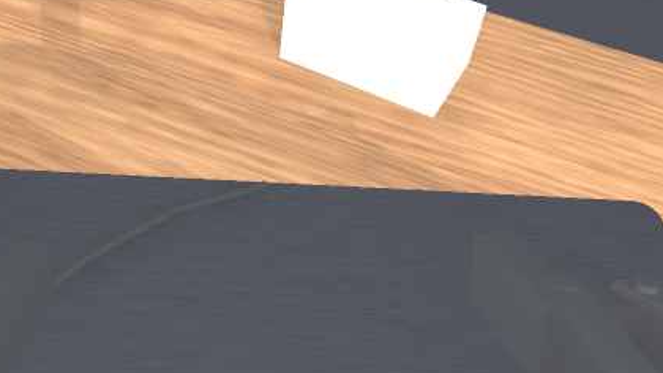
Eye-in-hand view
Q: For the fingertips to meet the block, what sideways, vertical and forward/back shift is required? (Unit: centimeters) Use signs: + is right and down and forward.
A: (5.5, -5.1, 12.7)
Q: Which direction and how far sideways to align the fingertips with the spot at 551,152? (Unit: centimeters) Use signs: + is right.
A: 15.2
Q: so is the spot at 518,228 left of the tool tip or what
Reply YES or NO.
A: NO
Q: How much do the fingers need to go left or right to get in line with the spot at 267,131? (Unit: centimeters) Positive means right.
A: 0.4
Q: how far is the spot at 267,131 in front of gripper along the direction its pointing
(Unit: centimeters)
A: 14.2
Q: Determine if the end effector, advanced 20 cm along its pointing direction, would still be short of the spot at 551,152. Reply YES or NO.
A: NO
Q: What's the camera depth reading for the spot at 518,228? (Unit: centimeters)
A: 24.1
